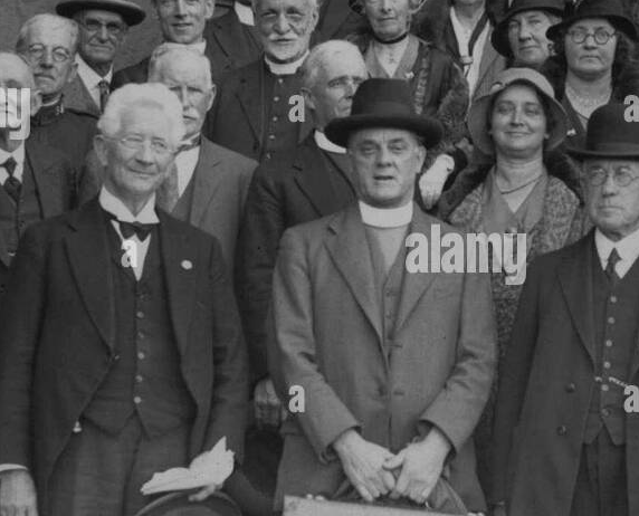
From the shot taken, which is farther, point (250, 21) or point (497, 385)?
point (250, 21)

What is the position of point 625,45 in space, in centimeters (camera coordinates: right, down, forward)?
(111, -77, 865)

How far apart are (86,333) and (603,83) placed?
218cm

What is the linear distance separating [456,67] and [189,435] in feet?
7.46

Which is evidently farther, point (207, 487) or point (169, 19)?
point (169, 19)

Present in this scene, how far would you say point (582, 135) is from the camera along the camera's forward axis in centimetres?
812

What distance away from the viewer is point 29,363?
7.62 metres

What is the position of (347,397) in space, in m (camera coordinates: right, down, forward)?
(0.09, 0.43, 7.46)

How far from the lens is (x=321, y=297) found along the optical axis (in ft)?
24.8

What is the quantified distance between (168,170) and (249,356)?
75 centimetres

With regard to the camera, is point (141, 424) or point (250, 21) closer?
point (141, 424)

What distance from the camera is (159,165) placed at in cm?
765

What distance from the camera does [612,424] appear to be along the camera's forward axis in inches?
290

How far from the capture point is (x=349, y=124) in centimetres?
753

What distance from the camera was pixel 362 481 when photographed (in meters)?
7.27

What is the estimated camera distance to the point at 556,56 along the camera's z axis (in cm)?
902

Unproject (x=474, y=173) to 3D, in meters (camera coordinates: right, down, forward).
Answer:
(0.53, -0.29, 8.25)

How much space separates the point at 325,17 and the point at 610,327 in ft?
10.7

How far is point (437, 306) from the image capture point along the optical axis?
7.50m

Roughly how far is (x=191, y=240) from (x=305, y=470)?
859mm

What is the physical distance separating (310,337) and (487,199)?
969mm
